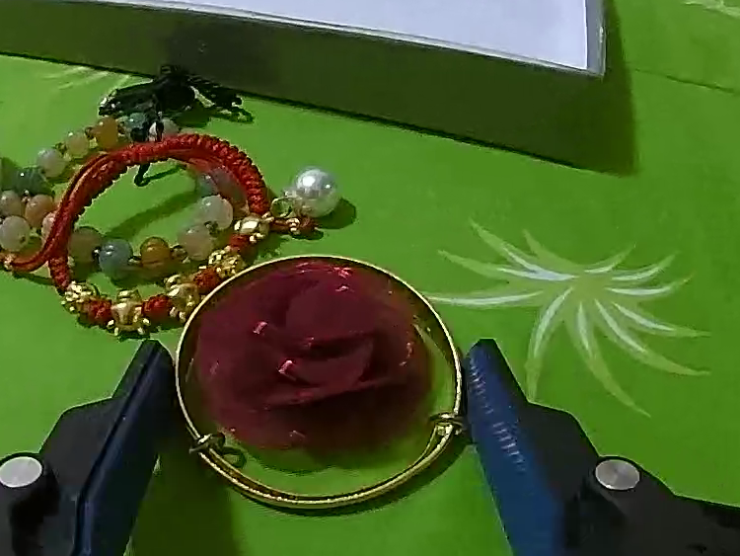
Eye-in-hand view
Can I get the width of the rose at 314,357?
50 millimetres
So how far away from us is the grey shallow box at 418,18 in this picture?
258 millimetres
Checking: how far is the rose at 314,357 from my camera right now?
115 millimetres
